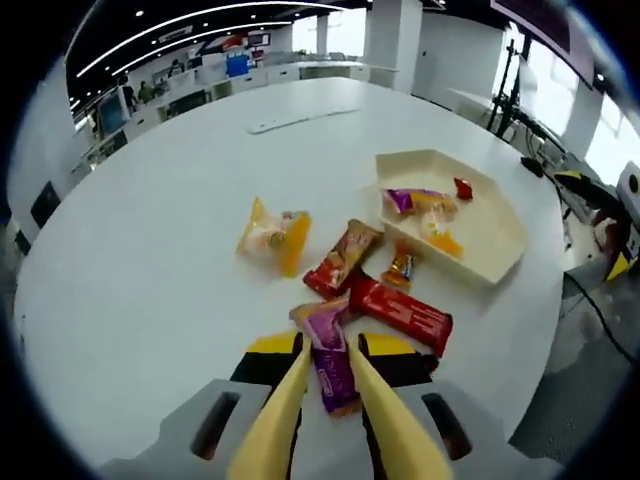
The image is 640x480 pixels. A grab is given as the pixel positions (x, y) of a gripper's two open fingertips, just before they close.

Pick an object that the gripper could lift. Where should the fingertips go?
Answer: [[240, 236], [319, 250]]

